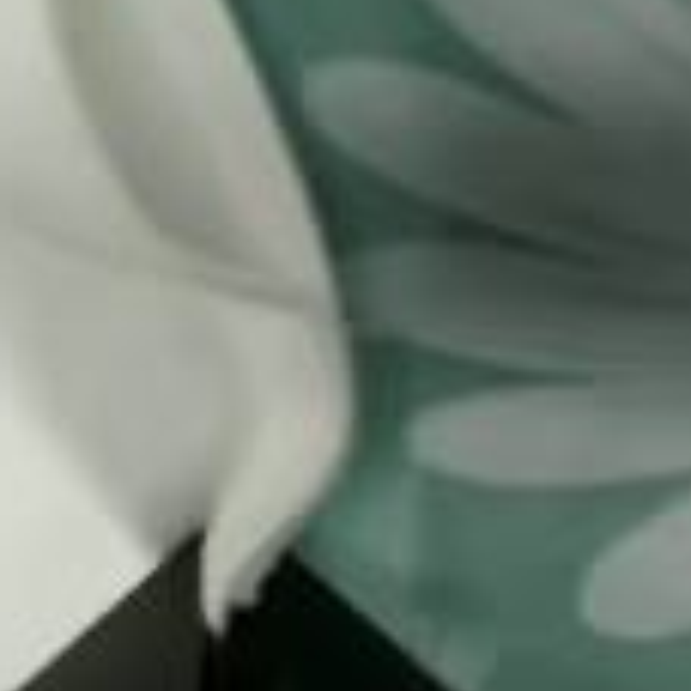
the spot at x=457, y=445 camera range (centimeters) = 15.4
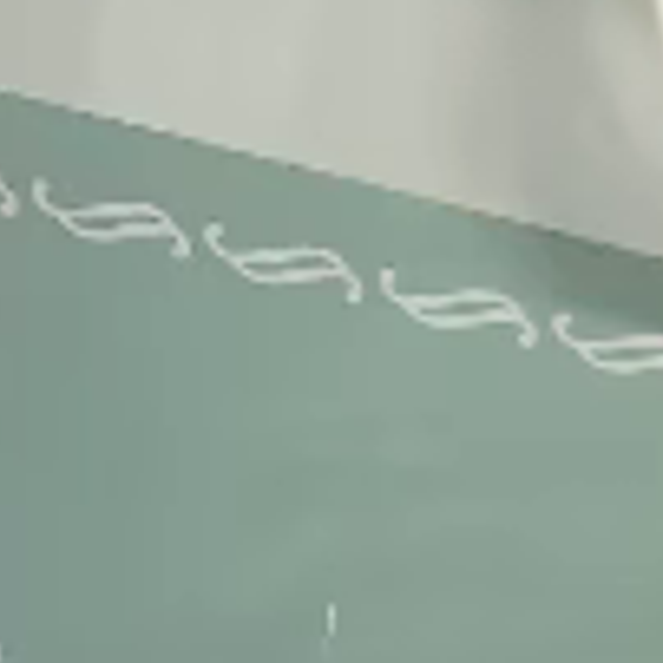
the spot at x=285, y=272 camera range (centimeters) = 30.4
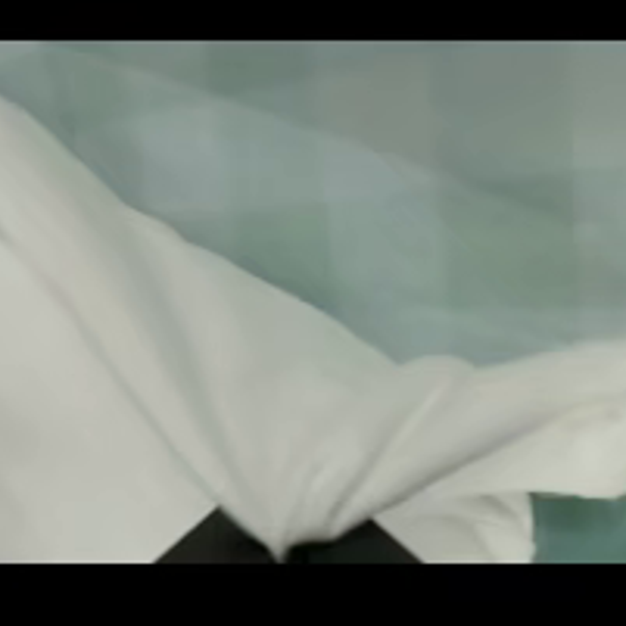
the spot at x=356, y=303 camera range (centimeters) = 24.6
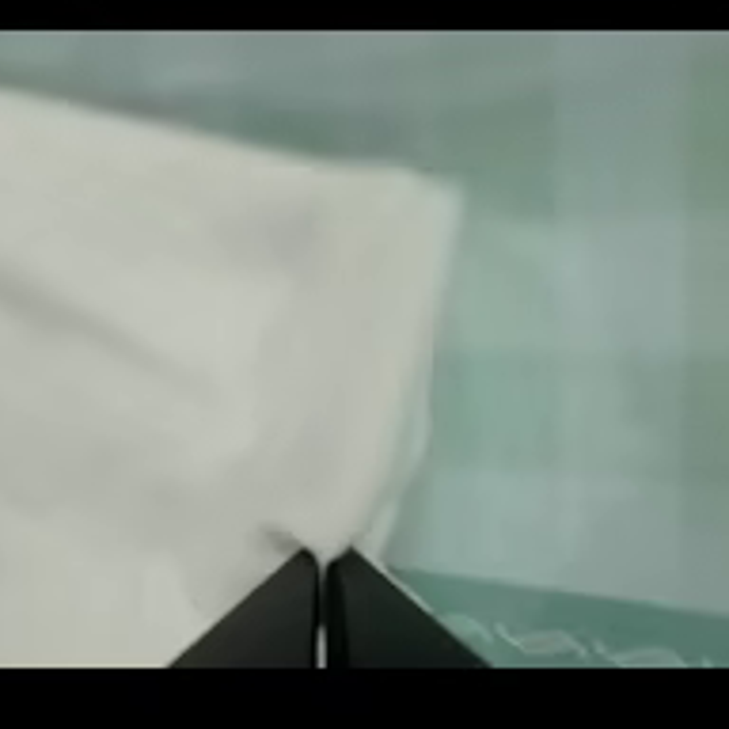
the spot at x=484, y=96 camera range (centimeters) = 27.1
